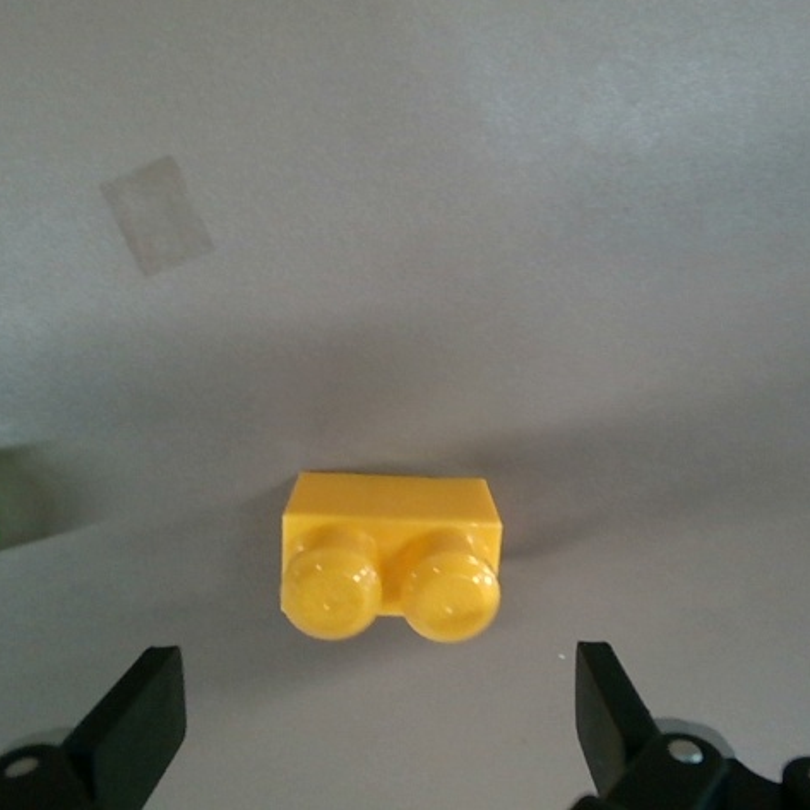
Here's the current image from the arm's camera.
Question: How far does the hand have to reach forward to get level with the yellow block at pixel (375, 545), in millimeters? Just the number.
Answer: 26

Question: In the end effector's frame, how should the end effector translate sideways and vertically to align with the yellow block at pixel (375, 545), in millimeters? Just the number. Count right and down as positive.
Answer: [-4, -21]

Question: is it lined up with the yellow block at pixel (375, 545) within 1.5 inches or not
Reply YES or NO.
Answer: YES.

